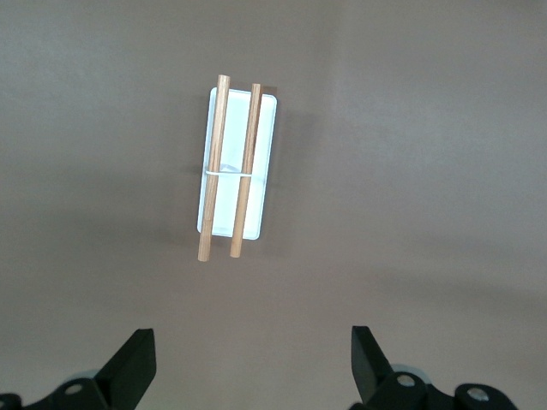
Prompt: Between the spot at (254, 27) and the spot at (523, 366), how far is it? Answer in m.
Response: About 0.801 meters.

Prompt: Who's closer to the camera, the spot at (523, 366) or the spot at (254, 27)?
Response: The spot at (254, 27).

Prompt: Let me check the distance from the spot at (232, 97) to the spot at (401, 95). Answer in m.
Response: About 0.275 meters.

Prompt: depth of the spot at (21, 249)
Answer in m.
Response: About 0.566 meters.

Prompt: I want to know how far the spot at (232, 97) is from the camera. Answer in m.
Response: About 0.525 meters.

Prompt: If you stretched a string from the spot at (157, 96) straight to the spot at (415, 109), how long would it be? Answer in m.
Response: About 0.420 meters.

